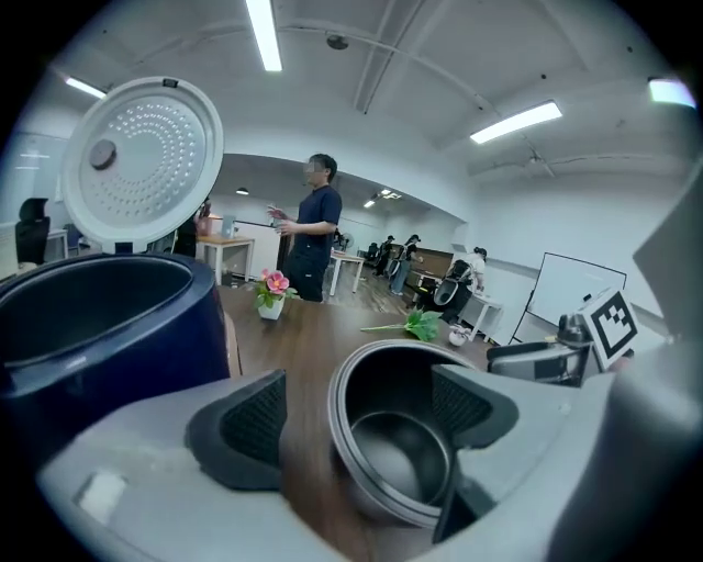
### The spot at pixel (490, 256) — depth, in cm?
260.7 cm.

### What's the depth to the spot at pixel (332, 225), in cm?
114.5 cm.

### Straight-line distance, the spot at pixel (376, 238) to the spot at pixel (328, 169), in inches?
182.7 in.

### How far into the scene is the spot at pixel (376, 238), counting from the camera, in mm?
5630 mm.

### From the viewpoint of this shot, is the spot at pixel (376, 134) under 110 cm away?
No.

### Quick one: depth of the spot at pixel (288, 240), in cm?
260.9 cm.

